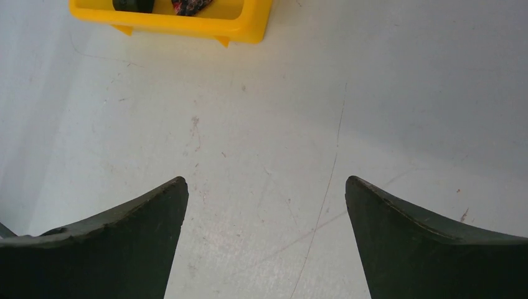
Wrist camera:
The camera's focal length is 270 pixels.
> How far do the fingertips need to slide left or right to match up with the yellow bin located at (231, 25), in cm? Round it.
About 3 centimetres to the left.
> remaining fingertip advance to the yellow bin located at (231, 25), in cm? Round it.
16 centimetres more.
